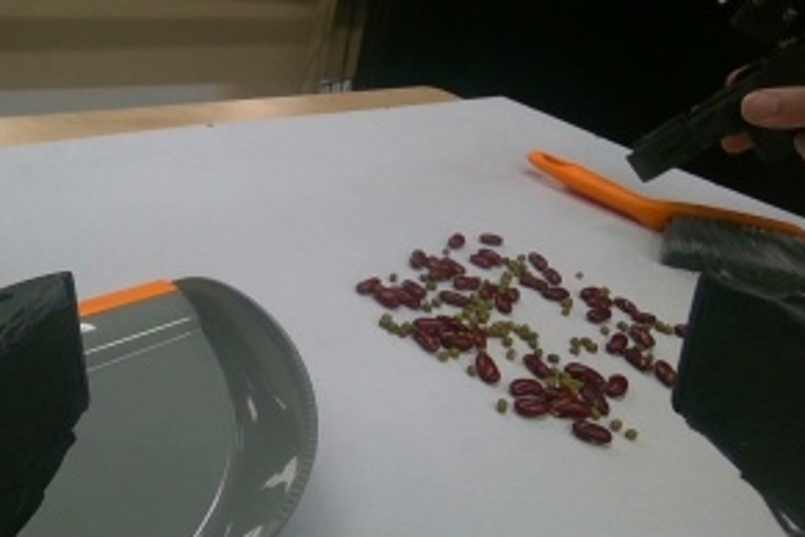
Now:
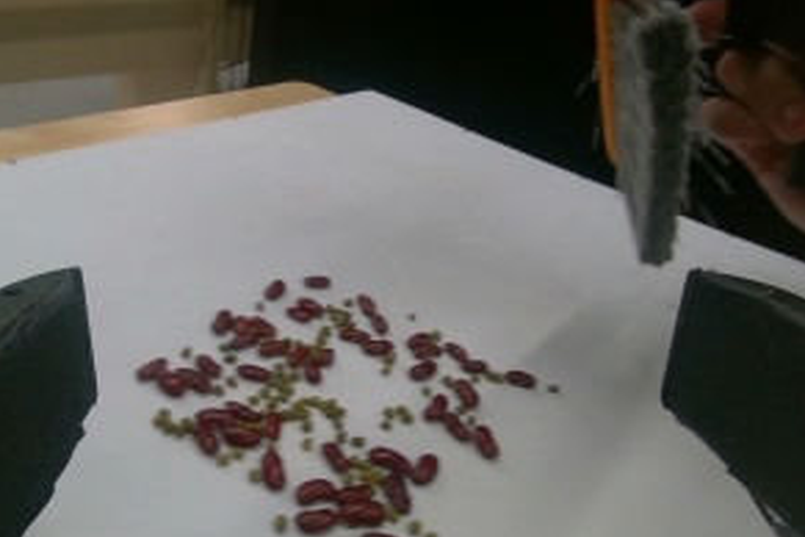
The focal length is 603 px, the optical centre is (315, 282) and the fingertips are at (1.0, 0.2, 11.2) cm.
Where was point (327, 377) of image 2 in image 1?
[516, 310]
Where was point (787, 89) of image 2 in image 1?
out of view
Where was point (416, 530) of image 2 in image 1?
[617, 427]
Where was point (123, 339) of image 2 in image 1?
[336, 262]
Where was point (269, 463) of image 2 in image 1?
[483, 363]
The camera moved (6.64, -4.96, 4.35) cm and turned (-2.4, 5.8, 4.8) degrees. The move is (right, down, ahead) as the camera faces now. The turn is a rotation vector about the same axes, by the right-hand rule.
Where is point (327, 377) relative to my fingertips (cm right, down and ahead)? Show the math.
In image 1: (516, 310)
Lens distortion: small
Corrected for the turn = (516, 310) rotated by (2.4, -5.8, -4.8) degrees = (451, 270)
Parallax in x = 451 − 327 = 124 px
Pixels from centre = 451 − 315 = 136 px
Depth = (focal length × move right − pixels from centre × move ahead) / parallax = (603 × 6.64 − 136 × 4.35) / 124 = (4003.92 − 591.6) / 124 = 3412.32 / 124 = 27.5 cm
Right of the camera = (x − centre x) × depth / focal length = (327 − 315) × 27.5 / 603 = 0.5 cm
Down from the camera = (y − centre y) × depth / focal length = (377 − 282) × 27.5 / 603 = 4.3 cm
From the fingertips = (right, down, depth) − fingertips = (0.5, 4.3, 27.5) − (1.0, 0.2, 11.2) = (-0.5, 4.1, 16.3) cm
Between the fingers? no
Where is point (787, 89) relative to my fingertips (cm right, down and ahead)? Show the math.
In image 1: out of view, so can't triangulate
Depth by eye ≈ 24.3 cm
Right of the camera ≈ 19.2 cm
Down from the camera ≈ -7.9 cm
From the fingertips = (right, down, depth) − fingertips = (19.2, -7.9, 24.3) − (1.0, 0.2, 11.2) = (18.2, -8.1, 13.1) cm
Between the fingers? no
